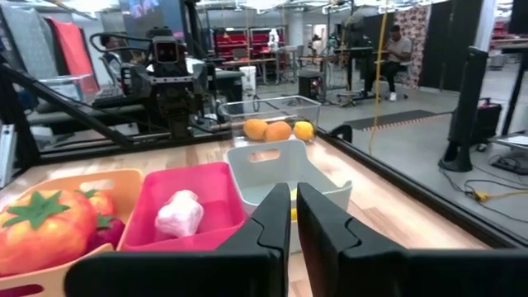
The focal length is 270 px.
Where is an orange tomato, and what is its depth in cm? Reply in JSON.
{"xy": [48, 219], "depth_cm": 22.1}
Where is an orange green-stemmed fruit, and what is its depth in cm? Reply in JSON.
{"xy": [256, 124], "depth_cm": 69.3}
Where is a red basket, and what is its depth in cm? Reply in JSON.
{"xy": [206, 178], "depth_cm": 43.6}
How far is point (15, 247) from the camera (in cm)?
20.7
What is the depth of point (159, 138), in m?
0.74
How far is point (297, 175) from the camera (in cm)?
48.4
